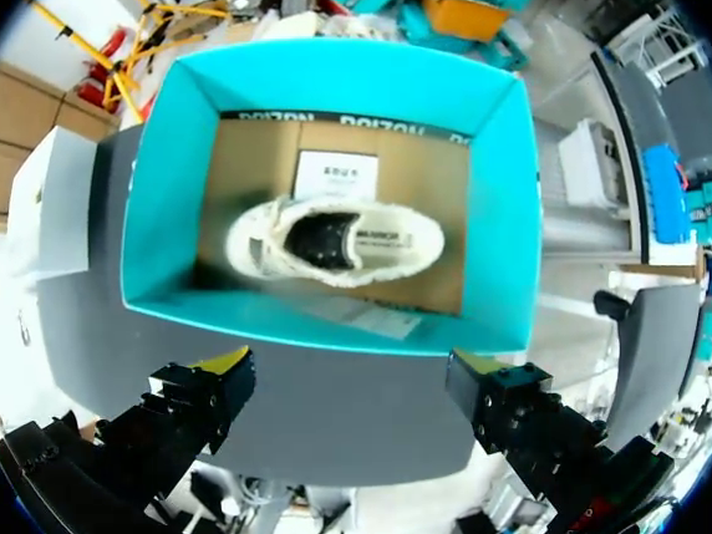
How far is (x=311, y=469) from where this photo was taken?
35.7 cm

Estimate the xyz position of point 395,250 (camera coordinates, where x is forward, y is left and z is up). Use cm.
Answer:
(31.3, -4.7, 1.9)

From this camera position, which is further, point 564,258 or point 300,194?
point 564,258

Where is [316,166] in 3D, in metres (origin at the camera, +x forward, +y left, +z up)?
(0.335, 0.053, 0.136)

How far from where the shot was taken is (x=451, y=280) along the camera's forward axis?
0.341 metres

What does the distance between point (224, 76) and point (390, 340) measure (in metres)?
0.346

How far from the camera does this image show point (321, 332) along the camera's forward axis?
0.213 metres

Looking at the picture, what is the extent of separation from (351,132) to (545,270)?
1.317ft

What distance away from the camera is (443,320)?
0.954ft

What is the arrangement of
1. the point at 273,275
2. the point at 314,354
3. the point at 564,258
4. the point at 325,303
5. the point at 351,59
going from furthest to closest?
the point at 564,258 → the point at 314,354 → the point at 325,303 → the point at 273,275 → the point at 351,59

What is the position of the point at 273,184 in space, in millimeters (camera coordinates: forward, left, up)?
(335, 113, 112)

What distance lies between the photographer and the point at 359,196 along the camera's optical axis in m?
0.338

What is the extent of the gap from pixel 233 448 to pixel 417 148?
22.80 inches

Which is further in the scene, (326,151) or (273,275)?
(326,151)

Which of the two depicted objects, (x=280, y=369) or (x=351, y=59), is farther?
(x=280, y=369)

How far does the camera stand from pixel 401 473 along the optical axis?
361 mm

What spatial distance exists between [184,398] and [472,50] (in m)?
0.588

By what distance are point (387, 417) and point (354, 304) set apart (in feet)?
0.643

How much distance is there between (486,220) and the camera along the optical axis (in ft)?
0.958

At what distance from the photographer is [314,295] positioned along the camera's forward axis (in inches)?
13.40

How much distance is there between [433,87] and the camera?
23.7 centimetres

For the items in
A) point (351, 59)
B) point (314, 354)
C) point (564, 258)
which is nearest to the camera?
point (351, 59)

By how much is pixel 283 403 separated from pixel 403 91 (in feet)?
1.486
